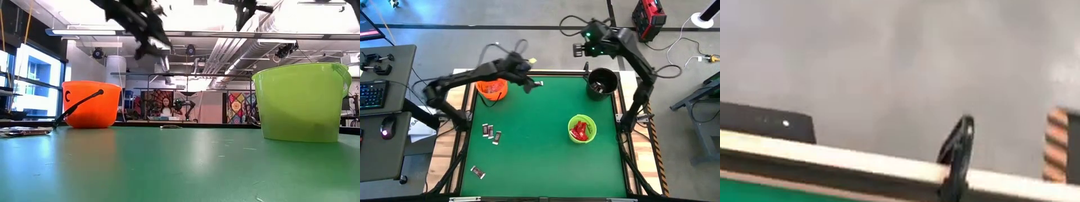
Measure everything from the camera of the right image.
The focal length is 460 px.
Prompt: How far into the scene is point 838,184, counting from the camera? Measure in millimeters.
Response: 466 mm

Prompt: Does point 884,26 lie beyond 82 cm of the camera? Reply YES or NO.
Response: YES

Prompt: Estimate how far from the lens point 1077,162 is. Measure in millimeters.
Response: 1406 mm

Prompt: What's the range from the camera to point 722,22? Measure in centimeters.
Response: 151.0 cm

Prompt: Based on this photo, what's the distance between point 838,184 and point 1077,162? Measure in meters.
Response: 1.101 m

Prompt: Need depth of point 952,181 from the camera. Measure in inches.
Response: 17.7 in

